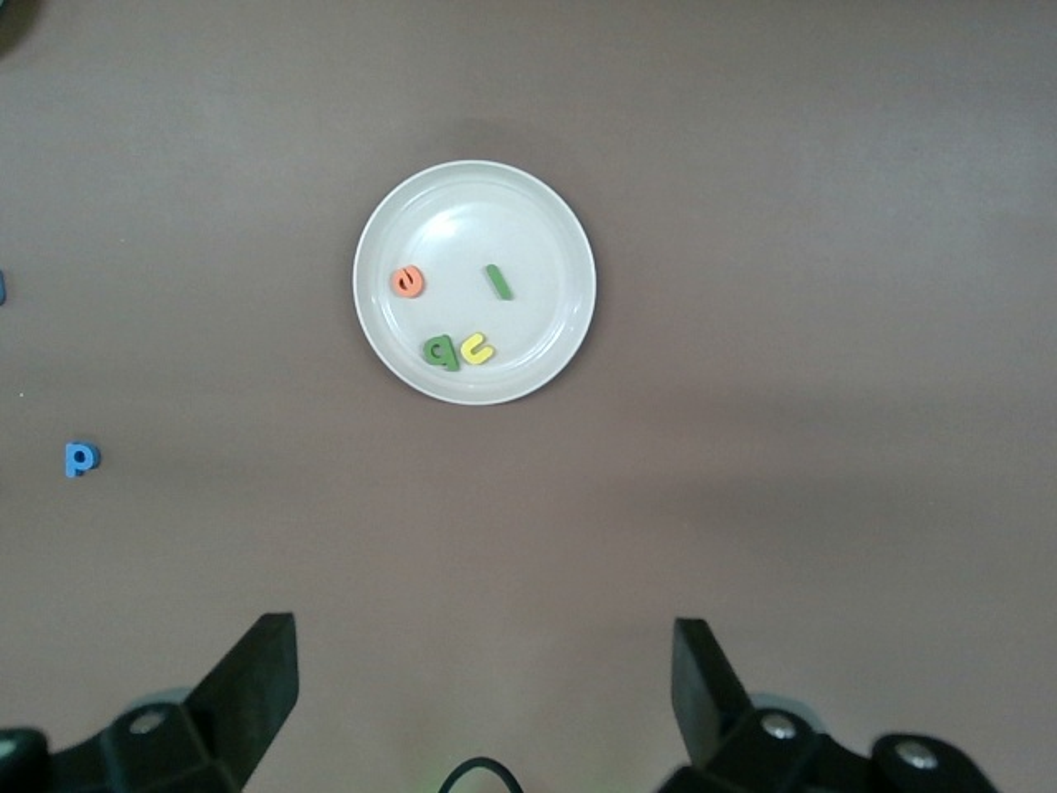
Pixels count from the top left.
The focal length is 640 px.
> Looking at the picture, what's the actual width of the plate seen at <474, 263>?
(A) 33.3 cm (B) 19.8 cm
B
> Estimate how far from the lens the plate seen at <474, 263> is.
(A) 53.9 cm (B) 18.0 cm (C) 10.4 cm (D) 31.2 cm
A
